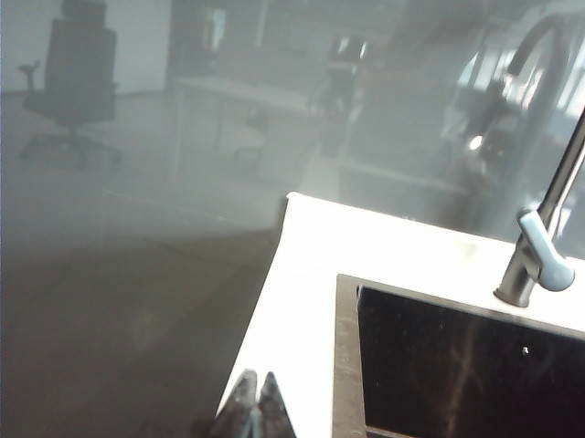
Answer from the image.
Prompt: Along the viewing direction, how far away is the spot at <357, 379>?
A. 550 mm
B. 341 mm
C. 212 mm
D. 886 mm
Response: B

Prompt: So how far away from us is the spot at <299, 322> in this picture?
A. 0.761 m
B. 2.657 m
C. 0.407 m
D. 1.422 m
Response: C

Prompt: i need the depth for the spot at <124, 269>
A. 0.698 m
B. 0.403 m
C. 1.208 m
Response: A

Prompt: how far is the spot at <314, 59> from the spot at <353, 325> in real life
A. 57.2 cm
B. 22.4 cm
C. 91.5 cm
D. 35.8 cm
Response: D

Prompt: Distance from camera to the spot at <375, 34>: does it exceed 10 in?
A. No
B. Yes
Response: B

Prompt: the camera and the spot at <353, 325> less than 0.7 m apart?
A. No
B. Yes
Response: B

